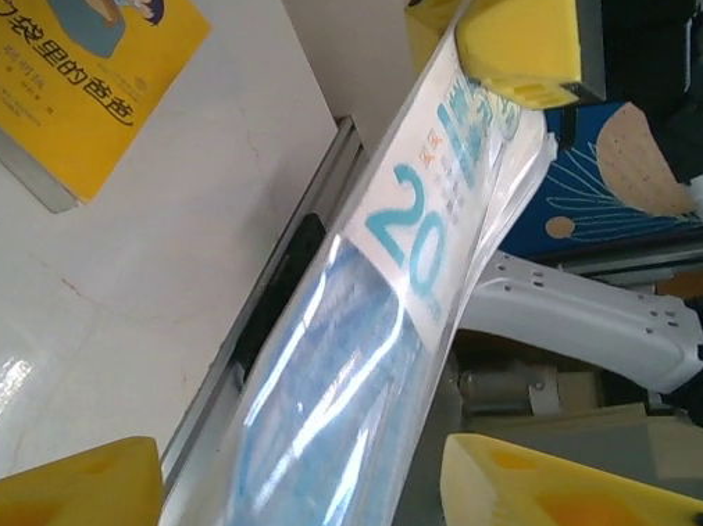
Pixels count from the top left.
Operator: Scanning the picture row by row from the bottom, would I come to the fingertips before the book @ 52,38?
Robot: Yes
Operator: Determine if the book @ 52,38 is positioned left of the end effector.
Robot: Yes
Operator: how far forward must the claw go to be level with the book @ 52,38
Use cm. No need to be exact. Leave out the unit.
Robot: 25
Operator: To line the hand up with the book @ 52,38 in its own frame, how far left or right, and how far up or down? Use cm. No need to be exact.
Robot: left: 14 and up: 5
